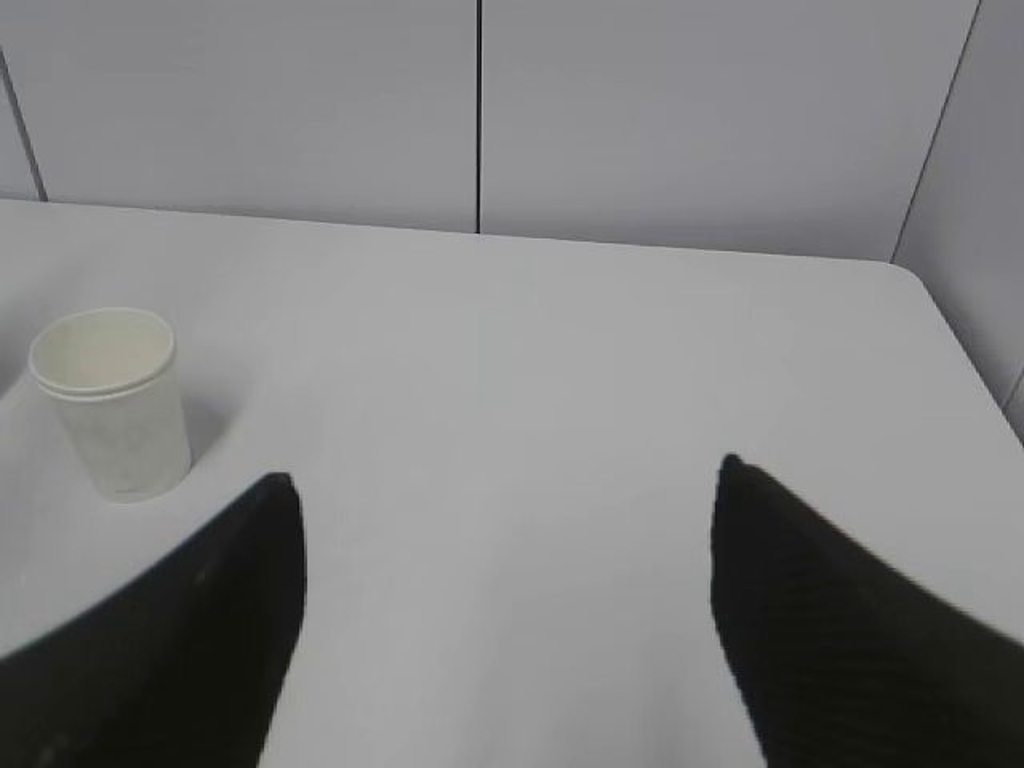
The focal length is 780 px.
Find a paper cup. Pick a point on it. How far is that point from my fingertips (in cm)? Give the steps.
Where the fingertips would meet: at (508, 519), depth ≈ 12.1 cm
Paper cup: at (101, 364), depth ≈ 44.6 cm
Forward = object depth − fingertip depth = 44.6 − 12.1 = 32.5 cm
Right of the fingertips ≈ -23.2 cm
Down from the fingertips ≈ -2.0 cm
Total distance = √(forward² + right² + down²) = √(32.5² + (-23.2)² + (-2.0)²) = 40.0 cm
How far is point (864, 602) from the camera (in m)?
0.081
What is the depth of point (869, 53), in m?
0.641
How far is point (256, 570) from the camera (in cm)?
9.9
